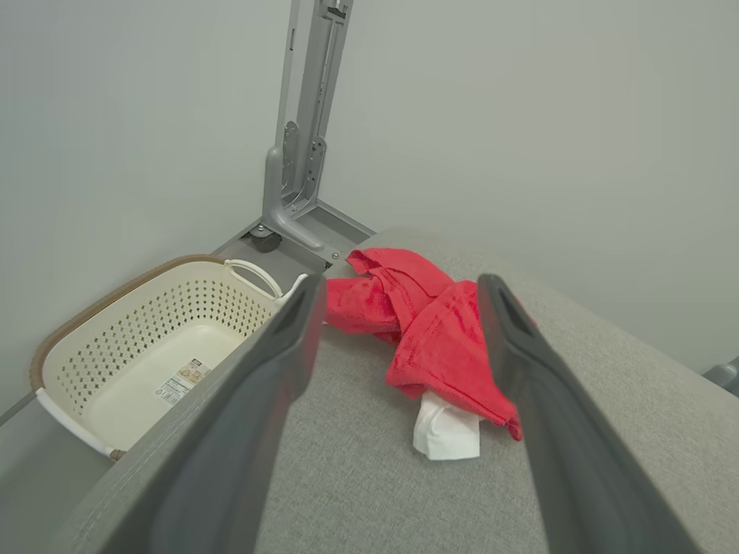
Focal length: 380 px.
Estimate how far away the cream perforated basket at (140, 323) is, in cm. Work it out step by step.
Actual size ≈ 16.3 cm
Opposite edges: (111, 292), (188, 374)
Apparent size = √((188 - 111)² + (374 - 292)²) = 112 px
Depth = focal length × actual size / apparent size = 380 × 16.3 / 112 = 55.3 cm
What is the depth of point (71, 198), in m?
0.401
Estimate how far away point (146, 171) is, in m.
0.482
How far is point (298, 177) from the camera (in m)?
0.923
